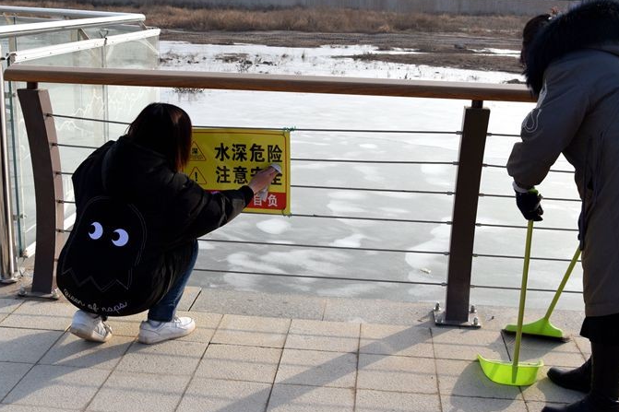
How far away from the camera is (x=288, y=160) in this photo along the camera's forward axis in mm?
3470

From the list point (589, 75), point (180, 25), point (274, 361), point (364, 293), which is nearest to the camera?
point (589, 75)

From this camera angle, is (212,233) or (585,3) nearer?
(585,3)

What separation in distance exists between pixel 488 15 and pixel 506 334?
2126 inches

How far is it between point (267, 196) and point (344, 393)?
1.01 m

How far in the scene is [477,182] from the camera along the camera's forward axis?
3.46 metres

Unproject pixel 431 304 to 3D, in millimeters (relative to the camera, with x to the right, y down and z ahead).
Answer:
(640, 518, 3961)

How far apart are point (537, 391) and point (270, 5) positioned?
5740cm

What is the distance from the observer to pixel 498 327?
3677mm

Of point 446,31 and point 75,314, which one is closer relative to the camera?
point 75,314

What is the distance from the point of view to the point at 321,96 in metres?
14.3

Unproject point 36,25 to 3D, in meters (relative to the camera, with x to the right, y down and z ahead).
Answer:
(-1.61, -1.06, 4.41)

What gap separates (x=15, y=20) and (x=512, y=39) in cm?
3011

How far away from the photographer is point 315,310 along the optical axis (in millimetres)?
3850

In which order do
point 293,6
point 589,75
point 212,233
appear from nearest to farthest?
point 589,75 → point 212,233 → point 293,6

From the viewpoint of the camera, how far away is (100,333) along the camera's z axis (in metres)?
3.35

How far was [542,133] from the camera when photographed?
2.59 metres

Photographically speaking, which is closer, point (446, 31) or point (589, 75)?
point (589, 75)

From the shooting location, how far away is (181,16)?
40903mm

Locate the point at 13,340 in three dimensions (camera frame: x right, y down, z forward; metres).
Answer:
(-1.33, 0.60, 3.39)

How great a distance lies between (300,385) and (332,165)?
6.27 metres

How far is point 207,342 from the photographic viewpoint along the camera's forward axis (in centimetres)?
344

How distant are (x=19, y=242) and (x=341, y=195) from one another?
438 cm
